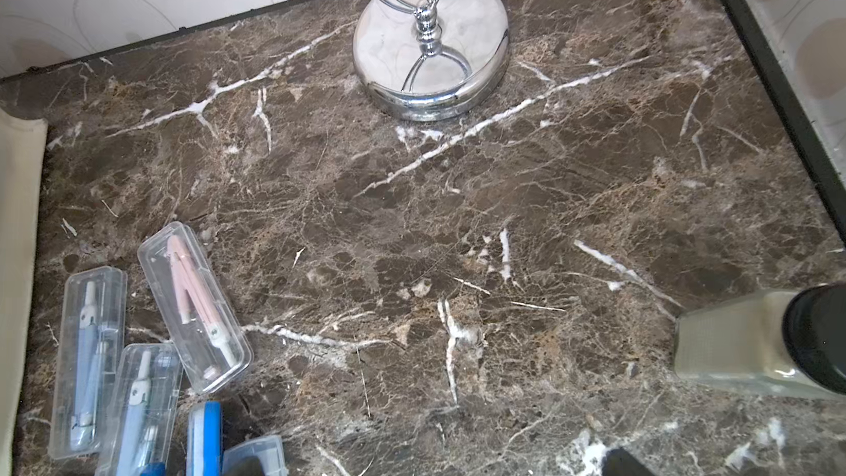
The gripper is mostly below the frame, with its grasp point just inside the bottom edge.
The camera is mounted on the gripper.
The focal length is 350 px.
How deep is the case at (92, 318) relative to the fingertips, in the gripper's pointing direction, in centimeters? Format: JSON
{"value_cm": 17.6}
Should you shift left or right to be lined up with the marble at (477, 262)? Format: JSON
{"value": "right"}
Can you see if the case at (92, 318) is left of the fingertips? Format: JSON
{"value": true}
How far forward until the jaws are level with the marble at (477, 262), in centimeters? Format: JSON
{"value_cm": 18.4}
